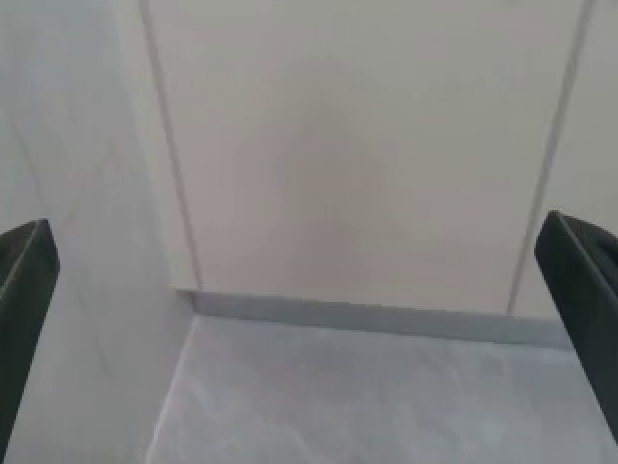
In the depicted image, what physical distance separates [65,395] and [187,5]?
0.382 metres

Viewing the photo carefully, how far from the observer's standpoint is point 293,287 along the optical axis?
2.764 feet

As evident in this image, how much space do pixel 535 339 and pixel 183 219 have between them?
514mm

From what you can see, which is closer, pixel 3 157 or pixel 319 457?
pixel 3 157

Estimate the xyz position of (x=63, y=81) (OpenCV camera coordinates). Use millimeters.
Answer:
(-209, -128, 544)

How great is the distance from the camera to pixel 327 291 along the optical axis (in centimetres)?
84.1

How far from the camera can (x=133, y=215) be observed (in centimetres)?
71.2

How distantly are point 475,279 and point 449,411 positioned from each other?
0.191 m

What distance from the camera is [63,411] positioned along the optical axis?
1.908 ft

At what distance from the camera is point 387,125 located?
2.217ft

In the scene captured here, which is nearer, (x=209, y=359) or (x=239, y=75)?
(x=239, y=75)

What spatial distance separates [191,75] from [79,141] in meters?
0.141

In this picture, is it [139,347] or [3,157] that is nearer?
[3,157]

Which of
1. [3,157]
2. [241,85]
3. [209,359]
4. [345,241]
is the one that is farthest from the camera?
[209,359]

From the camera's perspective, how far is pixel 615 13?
1.910 ft

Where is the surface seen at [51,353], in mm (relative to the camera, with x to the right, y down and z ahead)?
(-230, 107, 557)

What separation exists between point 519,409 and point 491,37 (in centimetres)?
49.7

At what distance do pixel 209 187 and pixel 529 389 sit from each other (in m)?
0.505

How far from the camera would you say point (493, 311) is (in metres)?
0.835

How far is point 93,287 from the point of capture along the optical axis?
24.79 inches

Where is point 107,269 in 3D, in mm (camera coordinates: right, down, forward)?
(-210, 38, 659)

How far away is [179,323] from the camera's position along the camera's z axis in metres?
0.898

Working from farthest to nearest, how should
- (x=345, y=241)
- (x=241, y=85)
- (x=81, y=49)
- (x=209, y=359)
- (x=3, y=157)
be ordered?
(x=209, y=359) > (x=345, y=241) > (x=241, y=85) > (x=81, y=49) > (x=3, y=157)
